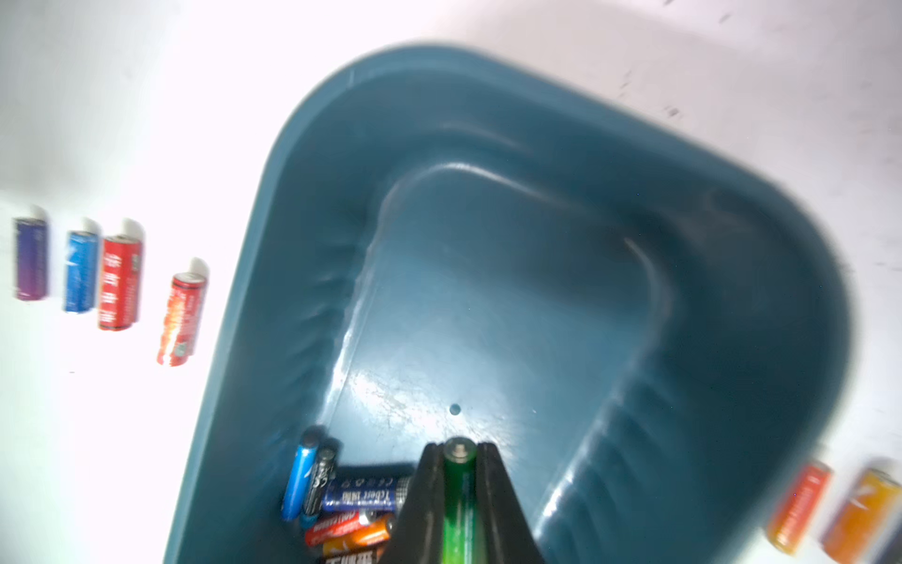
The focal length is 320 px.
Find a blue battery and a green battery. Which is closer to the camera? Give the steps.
Blue battery: at (82, 247), depth ≈ 16.8 cm
Green battery: at (458, 545), depth ≈ 8.4 cm
Depths: 8.4 < 16.8
Closer to the camera: green battery
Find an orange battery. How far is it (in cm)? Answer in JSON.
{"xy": [790, 520], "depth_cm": 14.4}
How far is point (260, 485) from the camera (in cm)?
15.5
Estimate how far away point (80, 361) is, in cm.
18.5
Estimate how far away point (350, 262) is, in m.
0.150
